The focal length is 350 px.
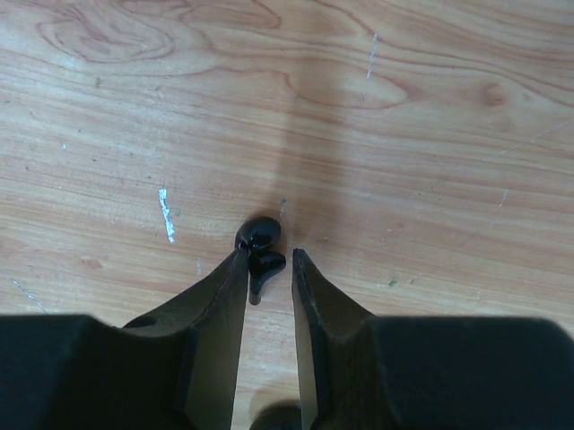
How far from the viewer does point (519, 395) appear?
30 millimetres

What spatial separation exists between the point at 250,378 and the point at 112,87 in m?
0.16

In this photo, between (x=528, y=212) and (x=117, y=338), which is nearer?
(x=117, y=338)

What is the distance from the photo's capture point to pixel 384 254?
0.16 metres

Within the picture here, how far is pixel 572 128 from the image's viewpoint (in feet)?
0.43

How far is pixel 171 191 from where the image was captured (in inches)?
5.74

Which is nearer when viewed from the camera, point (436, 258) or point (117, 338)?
point (117, 338)

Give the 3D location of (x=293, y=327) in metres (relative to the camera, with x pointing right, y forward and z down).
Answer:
(0.005, 0.180, 0.059)

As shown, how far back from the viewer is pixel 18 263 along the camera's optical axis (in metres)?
0.16

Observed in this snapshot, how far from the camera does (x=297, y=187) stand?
144 mm

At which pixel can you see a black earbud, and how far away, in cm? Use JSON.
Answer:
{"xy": [259, 239], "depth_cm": 14.8}

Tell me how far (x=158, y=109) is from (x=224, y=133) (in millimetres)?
26

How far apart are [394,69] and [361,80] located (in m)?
0.01

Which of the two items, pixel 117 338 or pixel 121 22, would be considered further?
pixel 121 22

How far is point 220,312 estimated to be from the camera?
0.09 meters

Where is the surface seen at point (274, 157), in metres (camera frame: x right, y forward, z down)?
(-0.004, 0.138, -0.022)

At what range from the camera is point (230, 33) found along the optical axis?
0.12m

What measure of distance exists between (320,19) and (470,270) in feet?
0.42
